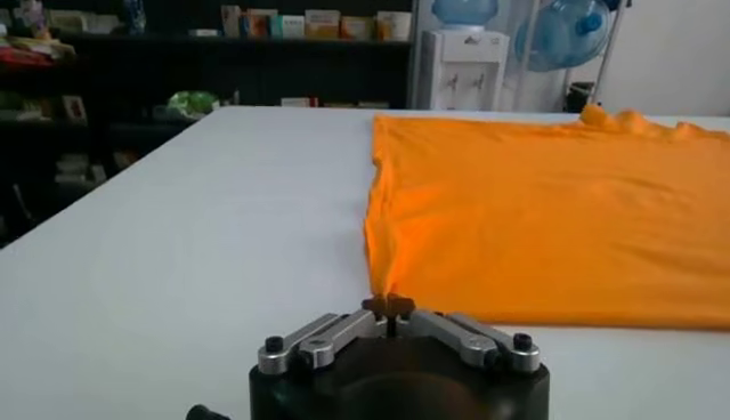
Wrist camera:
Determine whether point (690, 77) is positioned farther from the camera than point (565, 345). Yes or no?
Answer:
Yes.
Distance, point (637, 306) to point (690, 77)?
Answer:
2335 mm.
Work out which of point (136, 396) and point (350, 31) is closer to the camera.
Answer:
Point (136, 396).
